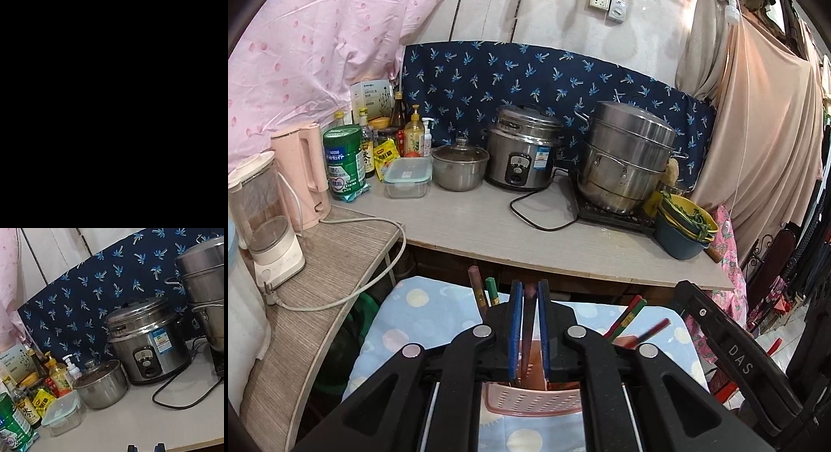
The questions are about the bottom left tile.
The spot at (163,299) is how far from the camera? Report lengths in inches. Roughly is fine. About 29 inches.
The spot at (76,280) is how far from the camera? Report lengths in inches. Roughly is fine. About 40 inches.
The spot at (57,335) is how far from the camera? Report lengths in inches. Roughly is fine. About 46 inches.
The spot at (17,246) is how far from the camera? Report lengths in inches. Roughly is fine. About 45 inches.
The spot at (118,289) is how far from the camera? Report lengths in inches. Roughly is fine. About 38 inches.
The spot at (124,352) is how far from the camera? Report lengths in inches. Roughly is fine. About 30 inches.
